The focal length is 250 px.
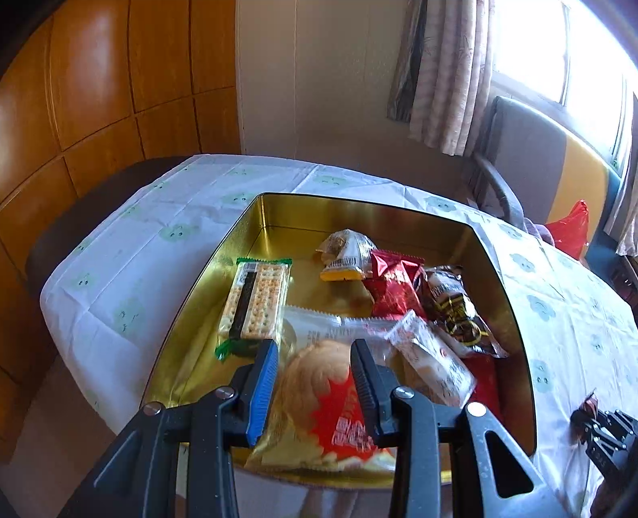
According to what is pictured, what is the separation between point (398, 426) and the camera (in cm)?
5.9

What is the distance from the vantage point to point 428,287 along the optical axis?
21.2 centimetres

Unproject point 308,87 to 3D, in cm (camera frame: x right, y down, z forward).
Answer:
(-5.4, -100.3, 118.7)

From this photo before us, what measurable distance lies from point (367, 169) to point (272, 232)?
1236 mm

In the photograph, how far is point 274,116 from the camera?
4.520ft

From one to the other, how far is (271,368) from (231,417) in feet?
0.119

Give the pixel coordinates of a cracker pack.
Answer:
(257,304)

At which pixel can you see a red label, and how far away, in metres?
(324, 400), 0.124 metres

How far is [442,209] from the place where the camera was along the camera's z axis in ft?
1.325

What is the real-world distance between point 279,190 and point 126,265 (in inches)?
10.82

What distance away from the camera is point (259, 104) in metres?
1.348

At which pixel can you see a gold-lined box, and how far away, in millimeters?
[501, 313], 188 millimeters

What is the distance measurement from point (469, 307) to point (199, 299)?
0.769 feet

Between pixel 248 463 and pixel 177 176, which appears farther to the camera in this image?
pixel 177 176

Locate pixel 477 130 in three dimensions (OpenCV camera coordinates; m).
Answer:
(0.738, -0.618, 0.871)

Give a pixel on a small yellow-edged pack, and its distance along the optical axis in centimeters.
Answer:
(345, 255), 23.1 centimeters

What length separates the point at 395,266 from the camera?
218mm

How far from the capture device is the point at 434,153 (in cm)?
116.6

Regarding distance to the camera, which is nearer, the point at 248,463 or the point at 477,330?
the point at 248,463

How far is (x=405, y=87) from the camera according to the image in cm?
95.0

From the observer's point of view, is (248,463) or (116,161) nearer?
(248,463)
